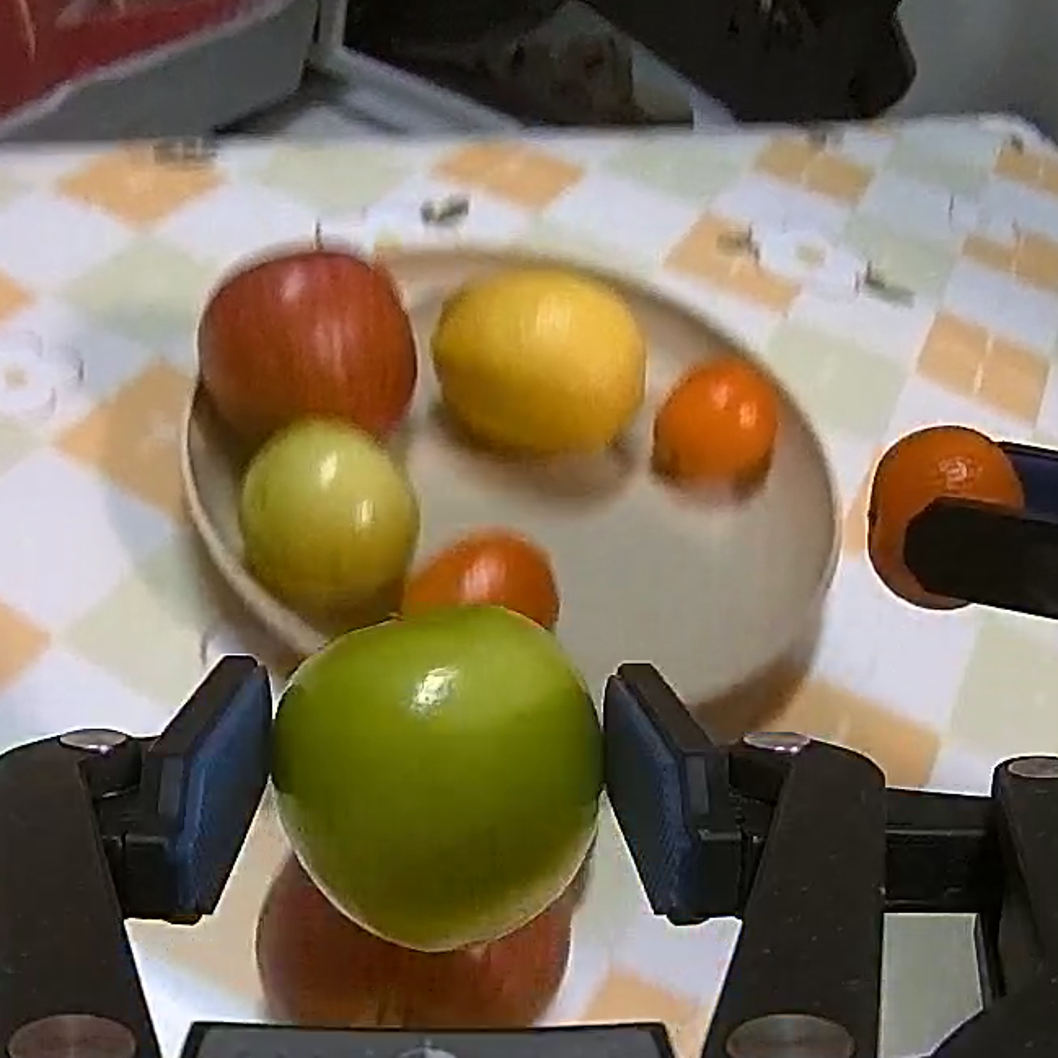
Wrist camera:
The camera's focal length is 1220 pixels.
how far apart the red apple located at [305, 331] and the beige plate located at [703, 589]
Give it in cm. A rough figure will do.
Roughly 14 cm.

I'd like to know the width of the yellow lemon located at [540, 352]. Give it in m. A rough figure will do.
Roughly 0.06 m.

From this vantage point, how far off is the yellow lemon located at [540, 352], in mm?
Roughly 356 mm.

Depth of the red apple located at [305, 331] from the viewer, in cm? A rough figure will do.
Roughly 33 cm.

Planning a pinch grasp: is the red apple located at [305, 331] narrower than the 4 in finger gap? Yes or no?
Yes.

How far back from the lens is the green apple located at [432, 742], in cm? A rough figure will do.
Roughly 14 cm.

